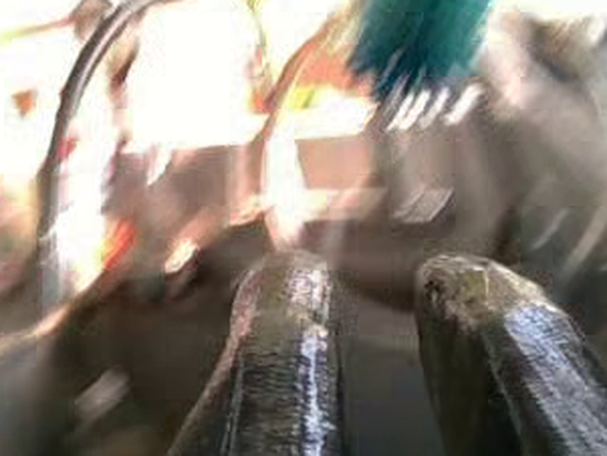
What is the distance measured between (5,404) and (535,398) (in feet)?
2.150

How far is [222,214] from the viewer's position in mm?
686

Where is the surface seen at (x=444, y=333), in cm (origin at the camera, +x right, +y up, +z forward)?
(1.5, -1.2, 8.7)

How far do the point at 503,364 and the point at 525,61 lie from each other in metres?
0.483

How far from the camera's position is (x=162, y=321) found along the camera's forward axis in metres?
0.687

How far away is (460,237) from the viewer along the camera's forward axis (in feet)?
1.794

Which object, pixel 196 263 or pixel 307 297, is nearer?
pixel 307 297

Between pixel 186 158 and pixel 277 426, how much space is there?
25.66 inches

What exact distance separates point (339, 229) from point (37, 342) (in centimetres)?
30.0

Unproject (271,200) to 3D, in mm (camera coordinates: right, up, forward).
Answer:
(-25, 20, 600)

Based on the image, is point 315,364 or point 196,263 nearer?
point 315,364

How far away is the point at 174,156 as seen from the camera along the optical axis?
2.319 feet

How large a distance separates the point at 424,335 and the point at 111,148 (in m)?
0.661

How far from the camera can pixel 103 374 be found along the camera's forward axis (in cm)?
72.8

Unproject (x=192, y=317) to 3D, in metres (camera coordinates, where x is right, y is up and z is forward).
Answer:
(-0.093, -0.075, 0.666)

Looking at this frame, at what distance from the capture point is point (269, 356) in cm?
7.0

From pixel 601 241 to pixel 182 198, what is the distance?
367 millimetres

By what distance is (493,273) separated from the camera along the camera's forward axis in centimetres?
9.0

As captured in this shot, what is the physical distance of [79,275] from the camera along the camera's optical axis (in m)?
0.705

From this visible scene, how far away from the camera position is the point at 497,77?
525 mm
